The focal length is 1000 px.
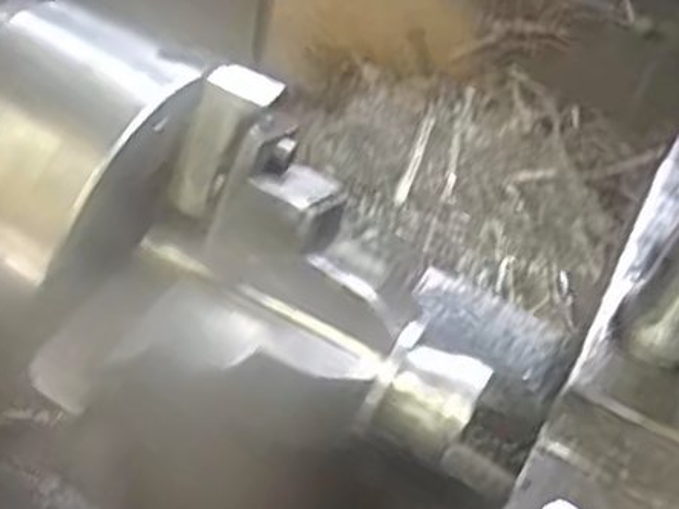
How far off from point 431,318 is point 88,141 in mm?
307

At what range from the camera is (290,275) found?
0.486 metres

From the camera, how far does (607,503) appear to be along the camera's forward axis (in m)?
0.593

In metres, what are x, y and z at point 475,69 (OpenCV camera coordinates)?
(0.276, -0.388, 2.156)

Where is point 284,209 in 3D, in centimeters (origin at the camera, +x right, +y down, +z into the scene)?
(-2.8, -2.2, 48.2)

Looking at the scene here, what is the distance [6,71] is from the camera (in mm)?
464

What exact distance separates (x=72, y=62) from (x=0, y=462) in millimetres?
275

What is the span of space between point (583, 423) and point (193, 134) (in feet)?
0.936

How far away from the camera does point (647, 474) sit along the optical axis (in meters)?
0.601

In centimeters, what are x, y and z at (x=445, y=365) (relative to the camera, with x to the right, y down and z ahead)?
(4.9, 5.3, 49.4)

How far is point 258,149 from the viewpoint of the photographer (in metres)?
0.487

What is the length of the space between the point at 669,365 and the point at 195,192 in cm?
30.7

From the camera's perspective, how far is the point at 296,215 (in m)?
0.481

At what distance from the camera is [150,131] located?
0.470m

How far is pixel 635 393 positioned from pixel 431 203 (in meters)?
0.588

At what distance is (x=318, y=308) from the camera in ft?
1.590

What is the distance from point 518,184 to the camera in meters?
1.526
